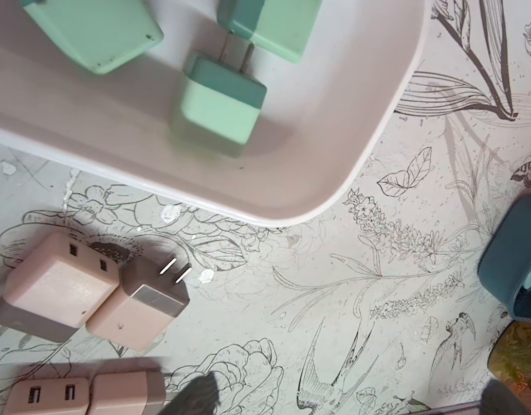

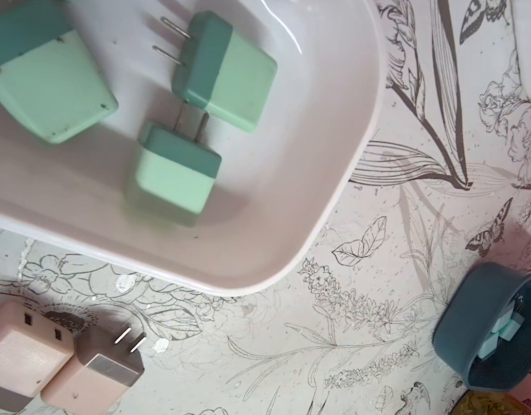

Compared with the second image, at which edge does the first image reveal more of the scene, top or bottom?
bottom
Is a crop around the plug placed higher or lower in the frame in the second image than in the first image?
lower
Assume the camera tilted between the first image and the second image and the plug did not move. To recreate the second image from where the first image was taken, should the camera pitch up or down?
up
